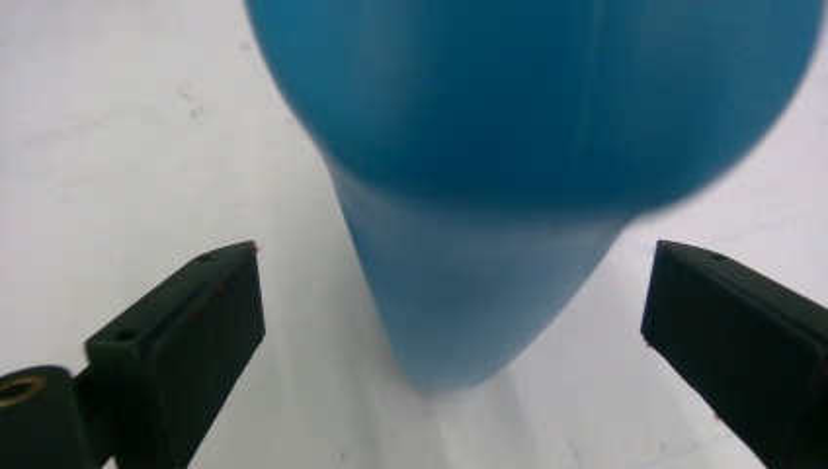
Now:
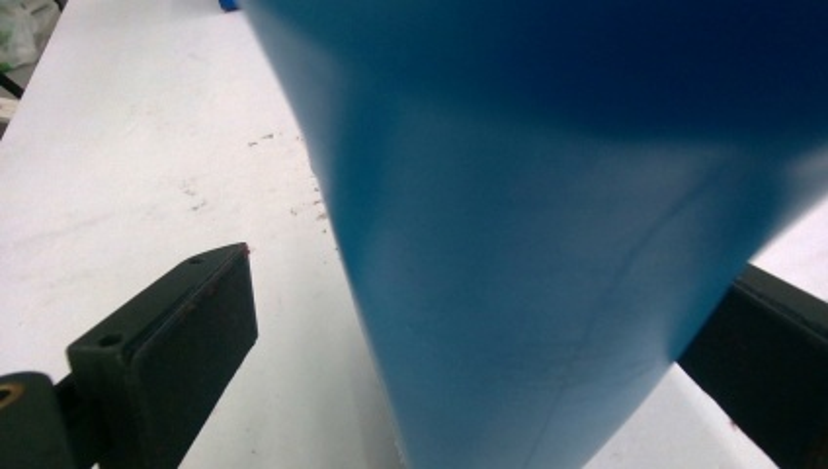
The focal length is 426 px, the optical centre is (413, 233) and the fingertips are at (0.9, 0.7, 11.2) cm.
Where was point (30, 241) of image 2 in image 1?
[35, 141]
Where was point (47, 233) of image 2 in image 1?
[51, 133]
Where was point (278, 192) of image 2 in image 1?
[274, 100]
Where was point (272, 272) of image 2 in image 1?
[271, 180]
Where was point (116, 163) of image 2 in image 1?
[106, 59]
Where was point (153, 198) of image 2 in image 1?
[150, 101]
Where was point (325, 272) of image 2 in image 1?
[321, 182]
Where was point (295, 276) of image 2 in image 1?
[294, 185]
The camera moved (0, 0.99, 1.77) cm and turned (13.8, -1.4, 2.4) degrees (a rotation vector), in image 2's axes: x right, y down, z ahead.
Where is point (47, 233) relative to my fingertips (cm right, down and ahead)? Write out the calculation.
Same point in image 1: (51, 133)
Lens distortion: small
Corrected for the turn = (51, 133) rotated by (-13.8, 1.4, -2.4) degrees = (75, 253)
Disparity in x = 75 − 47 = 28 px
Pixels from centre = 75 − 413 = -338 px
Depth = (focal length × move right − pixels from centre × move ahead) / disparity = (426 × 0 − (-338) × 1.77) / 28 = (0 − (-598.26)) / 28 = 598.26 / 28 = 21.4 cm
Right of the camera ≈ -18.6 cm
Down from the camera ≈ 0.0 cm
Offset = (right, down, depth) − fingertips = (-18.6, 0.0, 21.4) − (0.9, 0.7, 11.2) = (-19.5, -0.7, 10.2) cm
Between the fingers? no
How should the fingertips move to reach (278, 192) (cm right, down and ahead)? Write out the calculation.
Same point in image 1: (274, 100)
Lens distortion: small
Corrected for the turn = (274, 100) rotated by (-13.8, 1.4, -2.4) degrees = (288, 213)
Disparity in y = 213 − 192 = 21 px
Pixels from centre = 213 − 233 = -20 px
Depth = (focal length × move down − pixels from centre × move ahead) / disparity = (426 × 0.99 − (-20) × 1.77) / 21 = (421.74 − (-35.4)) / 21 = 457.14 / 21 = 21.8 cm
Right of the camera = (x − centre x) × depth / focal length = (278 − 413) × 21.8 / 426 = -6.9 cm
Down from the camera = (y − centre y) × depth / focal length = (192 − 233) × 21.8 / 426 = -2.1 cm
Offset = (right, down, depth) − fingertips = (-6.9, -2.1, 21.8) − (0.9, 0.7, 11.2) = (-7.8, -2.8, 10.6) cm
Between the fingers? no
